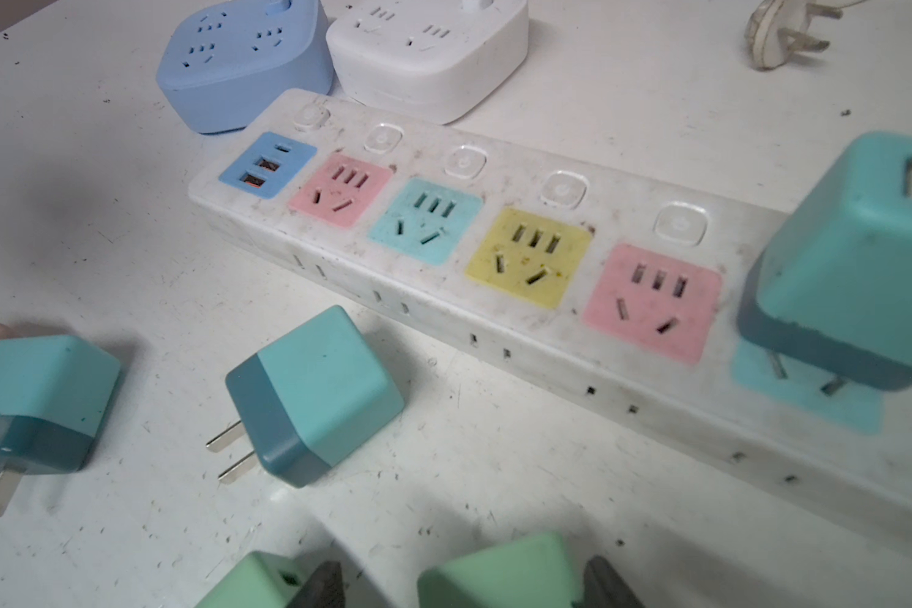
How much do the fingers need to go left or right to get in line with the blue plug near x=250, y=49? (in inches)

Left by 4.7in.

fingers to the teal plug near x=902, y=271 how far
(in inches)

4.3in.

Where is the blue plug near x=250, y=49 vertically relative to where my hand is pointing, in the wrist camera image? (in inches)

Up by 4.8in.

